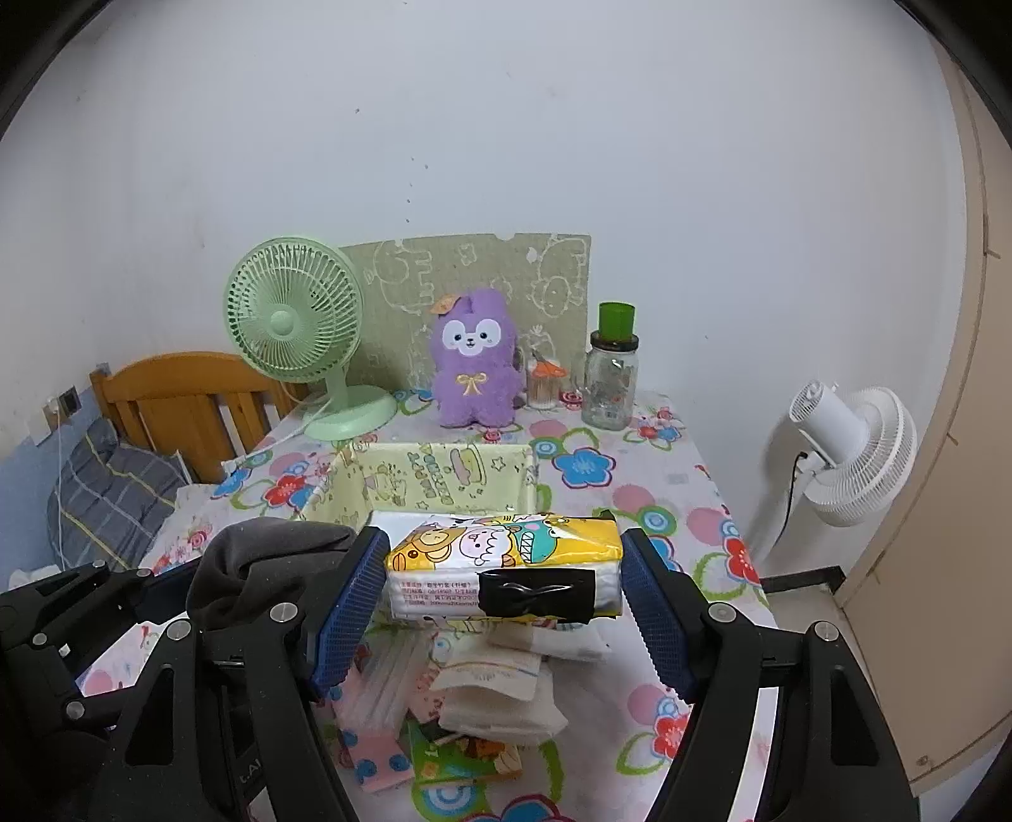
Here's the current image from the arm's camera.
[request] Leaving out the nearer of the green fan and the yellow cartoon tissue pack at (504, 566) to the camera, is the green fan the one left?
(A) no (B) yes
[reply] (B)
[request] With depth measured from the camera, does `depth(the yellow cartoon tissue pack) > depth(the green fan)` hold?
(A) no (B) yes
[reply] (A)
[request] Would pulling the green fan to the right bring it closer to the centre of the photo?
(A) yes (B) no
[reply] (A)
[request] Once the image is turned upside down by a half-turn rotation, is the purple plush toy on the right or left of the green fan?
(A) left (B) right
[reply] (A)
